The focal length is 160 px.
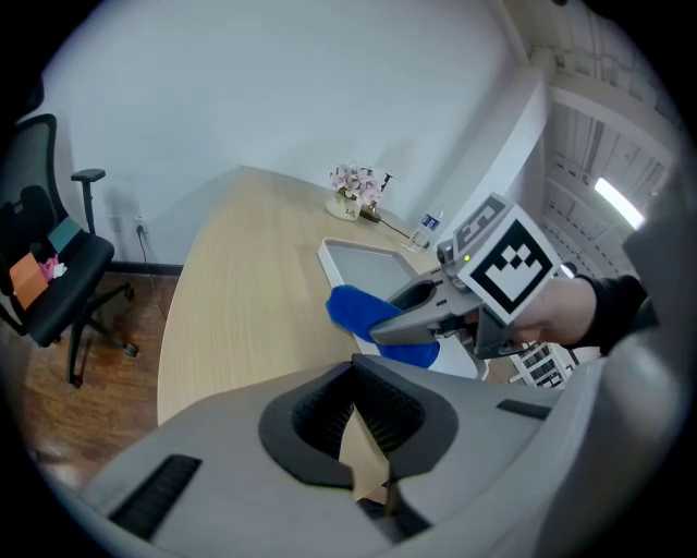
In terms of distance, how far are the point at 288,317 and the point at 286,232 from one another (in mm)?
217

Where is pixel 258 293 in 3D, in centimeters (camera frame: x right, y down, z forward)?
(-12.6, 2.2, 20.8)

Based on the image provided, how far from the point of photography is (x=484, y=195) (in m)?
1.00

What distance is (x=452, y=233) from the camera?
1.20 metres

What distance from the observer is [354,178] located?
0.44 m

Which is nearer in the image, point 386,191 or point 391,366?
point 391,366

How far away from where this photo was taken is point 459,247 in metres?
0.12

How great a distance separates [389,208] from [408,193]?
18.7cm

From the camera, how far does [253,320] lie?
0.583ft

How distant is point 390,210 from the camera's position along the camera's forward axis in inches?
44.47

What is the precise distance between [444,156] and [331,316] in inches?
54.21

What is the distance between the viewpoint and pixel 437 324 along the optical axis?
5.34 inches

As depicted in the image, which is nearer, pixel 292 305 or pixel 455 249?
pixel 455 249

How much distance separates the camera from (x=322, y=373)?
0.09 meters

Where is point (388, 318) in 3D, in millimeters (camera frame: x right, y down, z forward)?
(43, 47, 180)

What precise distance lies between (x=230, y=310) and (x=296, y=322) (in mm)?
85

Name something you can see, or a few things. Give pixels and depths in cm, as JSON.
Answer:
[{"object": "cloth", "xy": [356, 310], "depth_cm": 19.3}]

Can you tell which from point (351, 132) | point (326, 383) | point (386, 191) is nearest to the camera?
point (326, 383)
